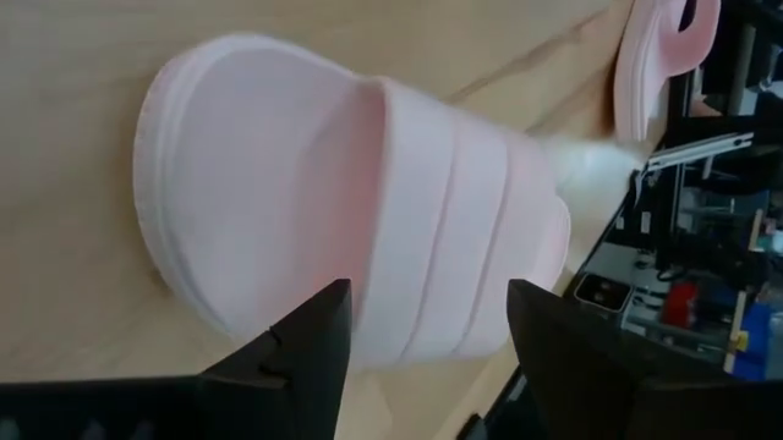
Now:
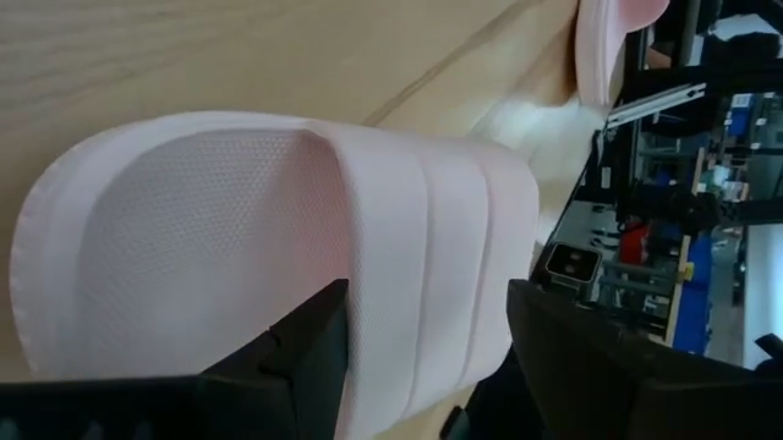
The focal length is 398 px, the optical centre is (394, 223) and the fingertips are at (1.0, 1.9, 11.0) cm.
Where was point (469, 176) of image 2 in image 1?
[493, 156]
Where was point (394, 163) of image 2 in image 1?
[435, 134]
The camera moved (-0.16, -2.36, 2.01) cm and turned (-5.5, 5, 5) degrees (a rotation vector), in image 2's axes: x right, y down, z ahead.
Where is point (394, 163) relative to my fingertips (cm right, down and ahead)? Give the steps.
In image 1: (435, 134)
Lens distortion: small
Corrected for the turn = (435, 134) rotated by (5.5, -5, -5) degrees = (391, 92)
Shift in y = 92 − 163 = -71 px
Pixels from centre = 92 − 223 = -131 px
Depth = (focal length × move down − pixels from centre × move ahead) / shift = (398 × (-2.36) − (-131) × 2.01) / (-71) = (-939.28 − (-263.31)) / (-71) = -675.97 / (-71) = 9.5 cm
Right of the camera = (x − centre x) × depth / focal length = (394 − 394) × 9.5 / 398 = 0.0 cm
Down from the camera = (y − centre y) × depth / focal length = (163 − 223) × 9.5 / 398 = -1.4 cm
From the fingertips = (right, down, depth) − fingertips = (0.0, -1.4, 9.5) − (1.0, 1.9, 11.0) = (-1.0, -3.3, -1.5) cm
Between the fingers? no
